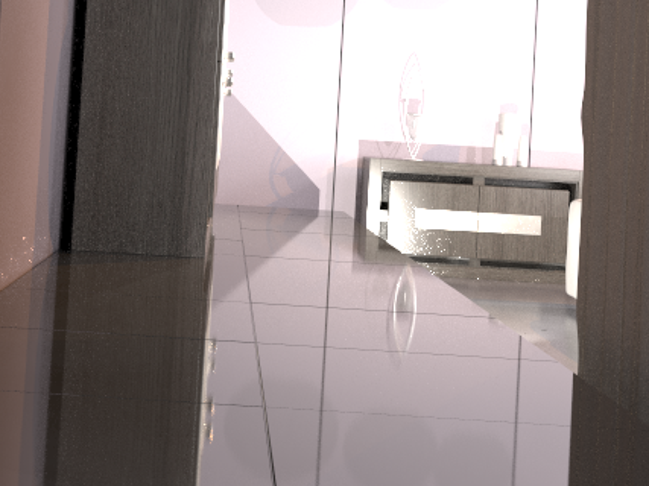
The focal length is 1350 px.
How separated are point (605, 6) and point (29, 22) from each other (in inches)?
46.8

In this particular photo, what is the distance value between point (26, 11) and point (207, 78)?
2.94ft

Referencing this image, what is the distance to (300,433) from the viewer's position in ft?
5.28

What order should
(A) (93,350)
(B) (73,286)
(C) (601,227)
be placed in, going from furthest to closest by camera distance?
1. (B) (73,286)
2. (C) (601,227)
3. (A) (93,350)

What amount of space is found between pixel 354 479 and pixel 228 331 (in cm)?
96

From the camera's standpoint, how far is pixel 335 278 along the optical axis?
3354 mm

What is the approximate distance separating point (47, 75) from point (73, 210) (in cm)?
54

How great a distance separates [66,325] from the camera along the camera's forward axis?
7.51 ft

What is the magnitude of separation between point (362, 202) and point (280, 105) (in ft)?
2.17

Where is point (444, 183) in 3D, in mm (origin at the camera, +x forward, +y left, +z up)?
(6671, -584, 297)

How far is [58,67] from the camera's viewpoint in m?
3.35

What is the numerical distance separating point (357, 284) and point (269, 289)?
297 millimetres

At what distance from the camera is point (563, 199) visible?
6671 millimetres

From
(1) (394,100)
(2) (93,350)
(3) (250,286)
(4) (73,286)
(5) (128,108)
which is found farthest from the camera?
(1) (394,100)

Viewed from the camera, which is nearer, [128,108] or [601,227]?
[601,227]

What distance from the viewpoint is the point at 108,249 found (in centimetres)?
362

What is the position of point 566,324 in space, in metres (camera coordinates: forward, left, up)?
(5.20, -0.90, -0.29)

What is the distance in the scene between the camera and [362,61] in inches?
274

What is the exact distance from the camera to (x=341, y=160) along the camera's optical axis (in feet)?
23.0

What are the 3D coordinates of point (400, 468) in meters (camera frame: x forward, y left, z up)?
(1.48, -0.08, -0.24)

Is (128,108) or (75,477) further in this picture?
(128,108)

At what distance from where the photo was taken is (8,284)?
2.80 m

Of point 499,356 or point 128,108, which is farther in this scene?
point 128,108
